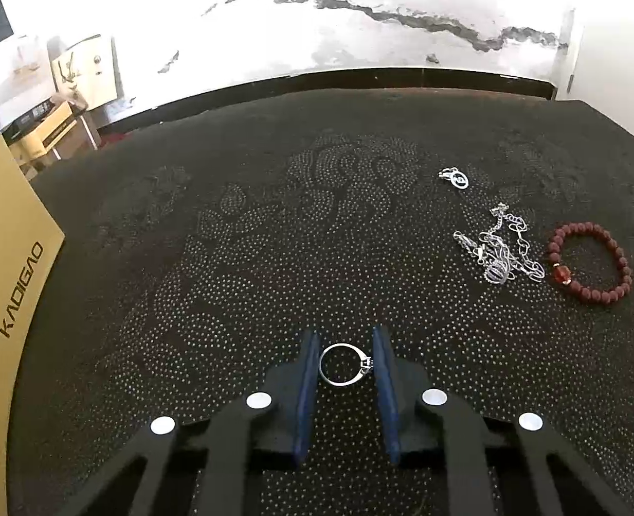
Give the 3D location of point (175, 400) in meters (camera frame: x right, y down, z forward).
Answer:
(-0.064, 0.062, 0.119)

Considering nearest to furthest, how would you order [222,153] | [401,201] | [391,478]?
[391,478] < [401,201] < [222,153]

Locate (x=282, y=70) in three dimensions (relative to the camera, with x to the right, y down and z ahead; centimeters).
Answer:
(-16.8, -83.5, 123.3)

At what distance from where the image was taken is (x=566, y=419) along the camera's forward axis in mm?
90

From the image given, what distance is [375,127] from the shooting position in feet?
0.768

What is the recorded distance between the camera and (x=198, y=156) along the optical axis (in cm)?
23.7

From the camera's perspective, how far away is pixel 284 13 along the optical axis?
3.362ft

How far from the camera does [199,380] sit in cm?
12.4

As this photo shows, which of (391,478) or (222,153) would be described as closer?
(391,478)

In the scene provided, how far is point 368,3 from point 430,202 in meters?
1.331

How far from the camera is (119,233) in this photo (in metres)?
0.191

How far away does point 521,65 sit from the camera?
1.142 metres

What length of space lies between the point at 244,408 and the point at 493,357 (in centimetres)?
10.3

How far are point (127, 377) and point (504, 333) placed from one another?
7.05 inches

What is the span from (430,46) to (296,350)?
4.960 ft

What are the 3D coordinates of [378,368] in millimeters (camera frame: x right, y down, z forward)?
(20, 36, 98)

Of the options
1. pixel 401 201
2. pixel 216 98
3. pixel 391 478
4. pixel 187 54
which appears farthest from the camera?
pixel 216 98

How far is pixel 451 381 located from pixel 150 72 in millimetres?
1612

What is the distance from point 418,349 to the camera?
0.123 meters

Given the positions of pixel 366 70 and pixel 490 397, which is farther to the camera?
pixel 366 70

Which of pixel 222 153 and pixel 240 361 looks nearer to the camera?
pixel 240 361

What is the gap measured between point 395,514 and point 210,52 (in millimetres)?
1528

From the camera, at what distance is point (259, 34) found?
3.572 ft
